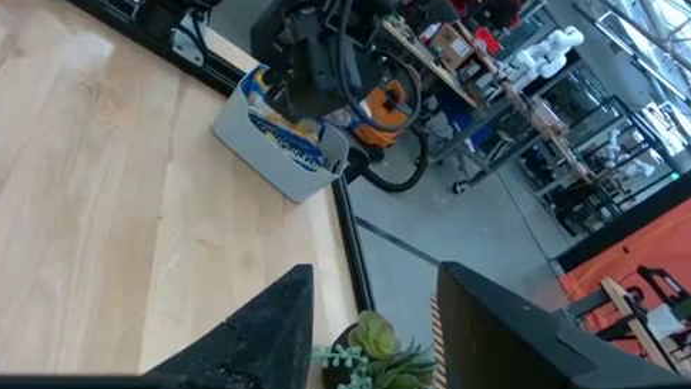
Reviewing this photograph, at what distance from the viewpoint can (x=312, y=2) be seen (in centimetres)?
46.1

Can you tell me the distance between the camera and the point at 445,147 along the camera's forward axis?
3.994 metres

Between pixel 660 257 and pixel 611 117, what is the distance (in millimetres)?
1799

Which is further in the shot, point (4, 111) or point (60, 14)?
point (60, 14)

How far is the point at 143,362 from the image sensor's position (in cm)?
37.6

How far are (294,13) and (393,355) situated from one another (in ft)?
1.211

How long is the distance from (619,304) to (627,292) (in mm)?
170

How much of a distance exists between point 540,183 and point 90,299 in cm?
585.0

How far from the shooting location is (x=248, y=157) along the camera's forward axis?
25.71 inches

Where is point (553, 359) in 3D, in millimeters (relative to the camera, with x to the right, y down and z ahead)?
(28, 22, 62)

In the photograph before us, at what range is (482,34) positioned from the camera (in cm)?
406.8

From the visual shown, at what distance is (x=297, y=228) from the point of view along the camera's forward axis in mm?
657

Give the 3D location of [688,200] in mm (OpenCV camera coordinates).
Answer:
(2928, 50, 4002)

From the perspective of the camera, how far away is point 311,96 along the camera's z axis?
453 mm

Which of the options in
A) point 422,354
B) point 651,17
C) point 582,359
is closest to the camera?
point 582,359

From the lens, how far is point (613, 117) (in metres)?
5.063

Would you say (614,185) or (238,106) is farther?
(614,185)

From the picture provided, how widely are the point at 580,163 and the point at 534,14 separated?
1.696 meters

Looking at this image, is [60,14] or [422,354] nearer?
[422,354]

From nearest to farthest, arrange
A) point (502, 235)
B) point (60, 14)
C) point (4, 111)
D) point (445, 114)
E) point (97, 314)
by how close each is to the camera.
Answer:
point (97, 314) → point (4, 111) → point (60, 14) → point (445, 114) → point (502, 235)

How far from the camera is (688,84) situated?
4850mm

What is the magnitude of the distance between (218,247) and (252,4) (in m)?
3.326

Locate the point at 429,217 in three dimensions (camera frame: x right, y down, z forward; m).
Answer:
(0.616, 0.170, 3.429)
